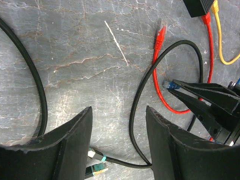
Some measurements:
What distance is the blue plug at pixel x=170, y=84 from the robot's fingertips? ~0.172m.
